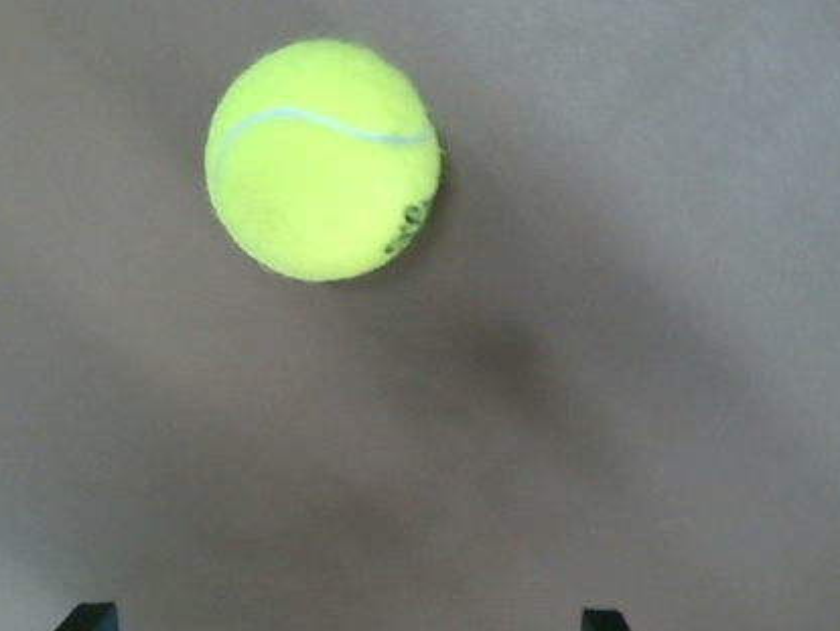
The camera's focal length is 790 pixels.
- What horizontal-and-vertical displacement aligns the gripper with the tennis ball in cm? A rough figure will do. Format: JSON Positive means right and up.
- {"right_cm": -1, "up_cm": 10}
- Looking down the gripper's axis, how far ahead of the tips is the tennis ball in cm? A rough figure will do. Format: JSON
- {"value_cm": 5}
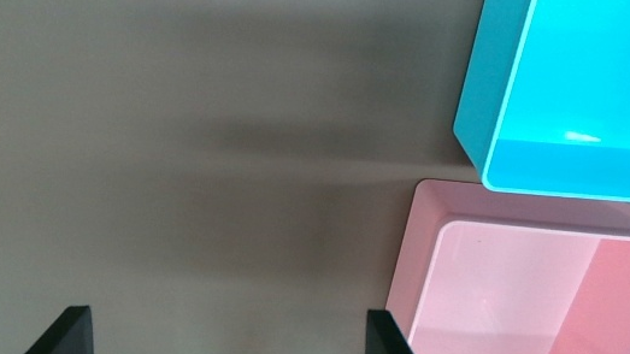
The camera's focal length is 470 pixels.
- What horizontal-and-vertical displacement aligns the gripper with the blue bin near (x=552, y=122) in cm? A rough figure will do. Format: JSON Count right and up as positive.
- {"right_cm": 30, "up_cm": 5}
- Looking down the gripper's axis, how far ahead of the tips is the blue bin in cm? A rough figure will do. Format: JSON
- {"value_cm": 31}
